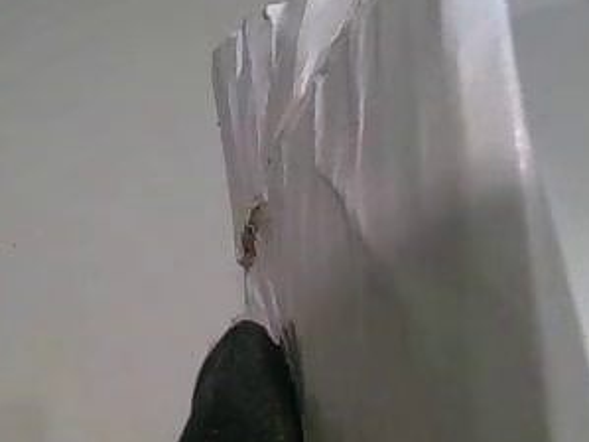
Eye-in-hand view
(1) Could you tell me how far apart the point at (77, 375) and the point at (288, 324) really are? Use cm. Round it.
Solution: 13 cm
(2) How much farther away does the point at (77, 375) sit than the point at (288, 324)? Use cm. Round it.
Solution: 11 cm
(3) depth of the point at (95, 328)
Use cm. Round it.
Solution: 20 cm
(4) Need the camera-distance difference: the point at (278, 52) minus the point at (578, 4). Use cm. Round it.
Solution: -18 cm
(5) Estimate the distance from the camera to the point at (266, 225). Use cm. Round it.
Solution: 10 cm
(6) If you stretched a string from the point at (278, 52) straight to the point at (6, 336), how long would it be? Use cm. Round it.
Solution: 13 cm
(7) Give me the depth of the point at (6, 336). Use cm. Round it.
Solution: 21 cm
